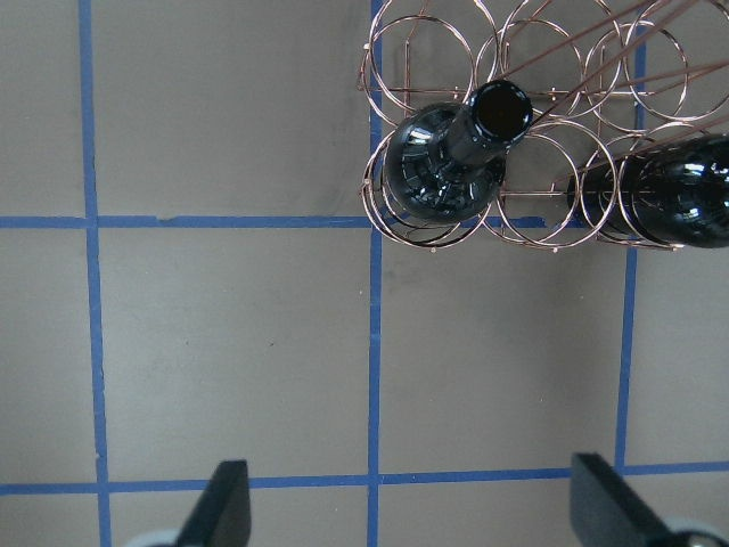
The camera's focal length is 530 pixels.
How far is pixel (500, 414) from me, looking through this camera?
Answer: ~19.3 in
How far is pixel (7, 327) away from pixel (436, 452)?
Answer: ~15.6 in
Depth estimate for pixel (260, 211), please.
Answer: ~18.0 in
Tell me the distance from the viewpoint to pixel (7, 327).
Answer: ~17.8 in
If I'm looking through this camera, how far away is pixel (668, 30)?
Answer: ~18.5 in
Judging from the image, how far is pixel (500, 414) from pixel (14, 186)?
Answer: ~18.5 in
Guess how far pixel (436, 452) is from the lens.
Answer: ~19.3 in
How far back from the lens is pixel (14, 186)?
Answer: ~17.3 in
